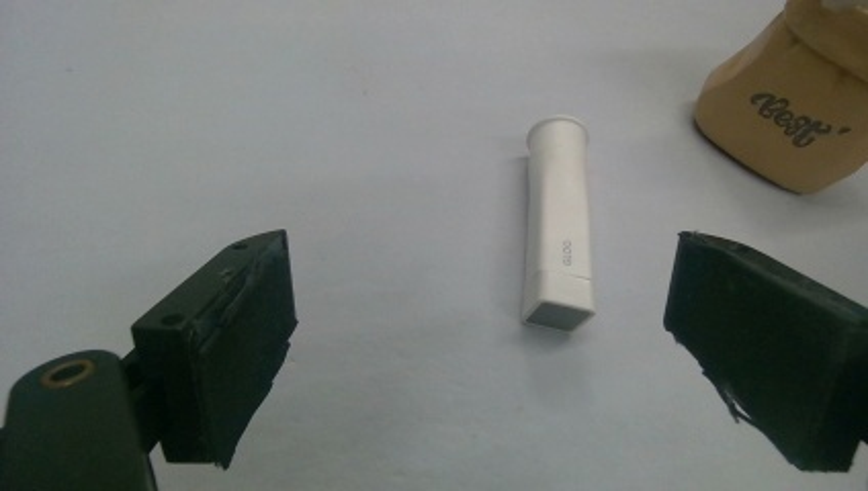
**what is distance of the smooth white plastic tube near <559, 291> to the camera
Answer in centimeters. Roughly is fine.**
15

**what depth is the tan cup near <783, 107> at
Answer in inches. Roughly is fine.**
8

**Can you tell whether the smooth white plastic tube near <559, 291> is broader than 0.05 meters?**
No.

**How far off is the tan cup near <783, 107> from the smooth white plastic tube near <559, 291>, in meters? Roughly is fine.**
0.15

